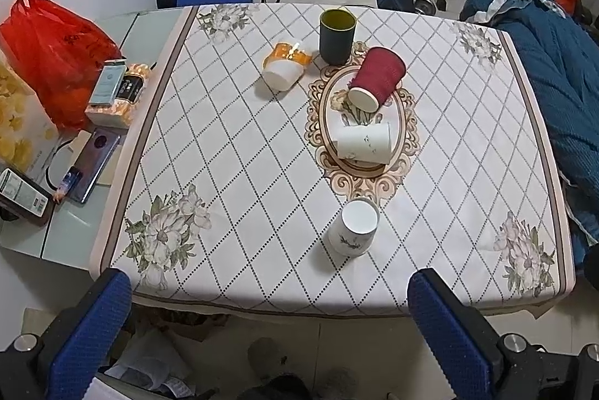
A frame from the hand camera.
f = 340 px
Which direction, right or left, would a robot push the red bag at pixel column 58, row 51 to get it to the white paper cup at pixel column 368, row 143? right
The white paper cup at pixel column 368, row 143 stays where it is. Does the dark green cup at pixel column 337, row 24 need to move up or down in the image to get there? down
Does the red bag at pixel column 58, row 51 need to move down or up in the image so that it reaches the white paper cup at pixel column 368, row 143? down
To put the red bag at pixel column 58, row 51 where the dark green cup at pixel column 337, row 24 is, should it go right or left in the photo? right
